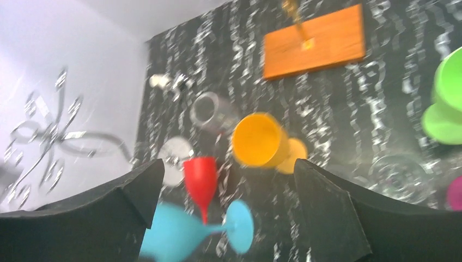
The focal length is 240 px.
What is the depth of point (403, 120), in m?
0.407
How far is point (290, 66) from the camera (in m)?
0.528
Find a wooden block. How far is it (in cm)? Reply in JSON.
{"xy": [335, 31], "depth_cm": 48.9}
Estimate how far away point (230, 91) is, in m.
0.630
